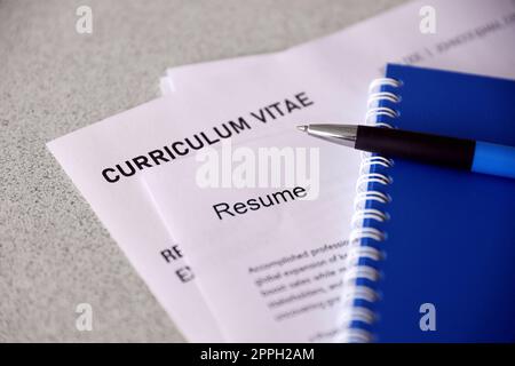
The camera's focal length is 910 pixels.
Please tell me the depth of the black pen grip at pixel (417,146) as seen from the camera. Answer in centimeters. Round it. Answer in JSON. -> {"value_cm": 31}
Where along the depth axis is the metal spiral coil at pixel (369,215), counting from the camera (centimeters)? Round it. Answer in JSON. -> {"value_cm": 30}
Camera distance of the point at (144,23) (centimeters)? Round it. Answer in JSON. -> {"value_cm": 36}
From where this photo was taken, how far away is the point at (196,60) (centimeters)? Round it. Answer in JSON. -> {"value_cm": 36}
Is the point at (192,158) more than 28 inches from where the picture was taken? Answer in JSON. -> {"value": false}
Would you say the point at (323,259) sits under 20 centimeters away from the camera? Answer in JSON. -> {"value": false}
